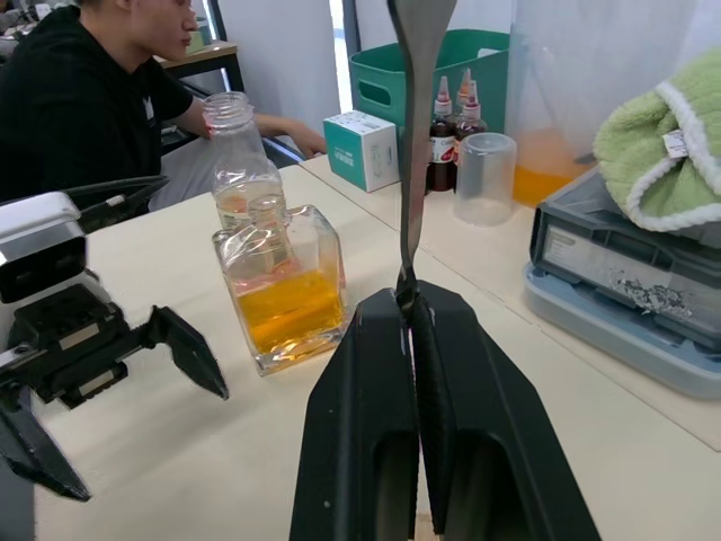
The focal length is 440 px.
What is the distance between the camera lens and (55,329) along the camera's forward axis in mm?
214

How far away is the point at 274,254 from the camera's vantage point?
12.76 inches

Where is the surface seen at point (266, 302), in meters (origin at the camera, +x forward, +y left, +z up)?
(0.331, 0.071, -0.028)

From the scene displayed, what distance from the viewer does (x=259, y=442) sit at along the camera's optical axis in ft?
1.05

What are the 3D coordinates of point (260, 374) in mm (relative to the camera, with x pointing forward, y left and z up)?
(370, 84, -91)

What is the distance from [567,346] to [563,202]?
12.1cm

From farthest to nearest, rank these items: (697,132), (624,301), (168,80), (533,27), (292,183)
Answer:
(168,80), (292,183), (533,27), (624,301), (697,132)

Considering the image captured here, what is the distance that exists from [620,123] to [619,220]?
7.2cm

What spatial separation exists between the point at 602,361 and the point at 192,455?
32.2 cm

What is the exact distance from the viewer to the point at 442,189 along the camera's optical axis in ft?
1.96

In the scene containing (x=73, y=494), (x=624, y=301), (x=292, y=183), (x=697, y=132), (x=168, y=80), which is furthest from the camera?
(x=168, y=80)

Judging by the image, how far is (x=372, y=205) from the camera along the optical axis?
588mm

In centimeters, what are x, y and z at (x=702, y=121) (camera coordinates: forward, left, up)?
(27.2, -21.2, 8.9)

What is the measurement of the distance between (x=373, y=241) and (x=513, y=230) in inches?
6.39

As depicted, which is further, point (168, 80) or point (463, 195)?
point (168, 80)

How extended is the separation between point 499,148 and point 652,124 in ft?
0.59

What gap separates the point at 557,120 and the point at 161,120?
3.329ft

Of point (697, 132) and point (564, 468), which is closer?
point (564, 468)

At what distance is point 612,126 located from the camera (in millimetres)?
329

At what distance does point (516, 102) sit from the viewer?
20.17 inches

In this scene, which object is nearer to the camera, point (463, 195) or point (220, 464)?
point (220, 464)

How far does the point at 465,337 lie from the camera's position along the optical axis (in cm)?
7.2

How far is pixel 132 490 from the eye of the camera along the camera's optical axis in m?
0.30
